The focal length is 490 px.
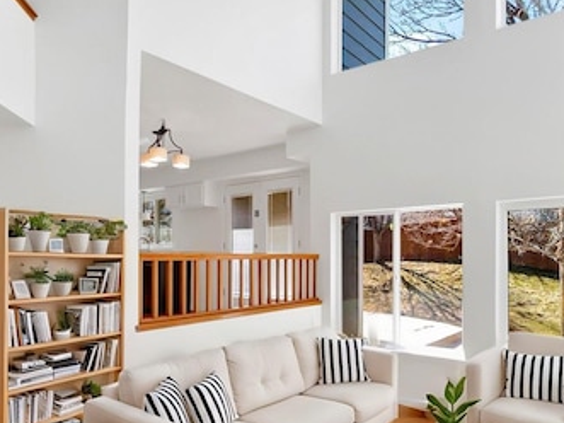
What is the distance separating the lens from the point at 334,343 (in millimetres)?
3987

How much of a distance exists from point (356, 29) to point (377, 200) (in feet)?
6.48

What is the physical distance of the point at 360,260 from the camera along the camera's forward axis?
5.25 metres

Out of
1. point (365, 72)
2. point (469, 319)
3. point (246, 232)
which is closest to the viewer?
point (469, 319)

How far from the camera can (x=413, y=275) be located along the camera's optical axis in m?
4.87

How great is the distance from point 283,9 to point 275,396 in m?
3.68

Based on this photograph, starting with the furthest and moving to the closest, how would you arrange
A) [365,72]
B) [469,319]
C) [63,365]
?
[365,72] > [469,319] > [63,365]

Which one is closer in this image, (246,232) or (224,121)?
(224,121)

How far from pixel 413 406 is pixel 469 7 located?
3790mm

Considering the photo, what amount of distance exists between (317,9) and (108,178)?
3.18 metres

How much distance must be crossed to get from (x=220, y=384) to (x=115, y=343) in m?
0.92

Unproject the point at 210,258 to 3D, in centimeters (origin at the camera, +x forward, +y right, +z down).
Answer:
(403, -56, 38)

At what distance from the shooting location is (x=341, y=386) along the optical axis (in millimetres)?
3812

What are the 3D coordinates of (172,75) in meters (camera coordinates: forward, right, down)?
(4.07, -0.87, -1.10)

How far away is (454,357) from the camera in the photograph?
4423 millimetres

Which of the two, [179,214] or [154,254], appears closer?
[154,254]

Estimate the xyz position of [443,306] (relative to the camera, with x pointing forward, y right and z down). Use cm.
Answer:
(462, 158, 92)

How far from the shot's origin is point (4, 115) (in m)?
3.61

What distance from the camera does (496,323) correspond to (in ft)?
13.5

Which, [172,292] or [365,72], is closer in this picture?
[172,292]

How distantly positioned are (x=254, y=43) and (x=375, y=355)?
9.86 feet

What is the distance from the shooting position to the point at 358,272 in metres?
5.26

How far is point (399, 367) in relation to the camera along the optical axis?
4730 millimetres
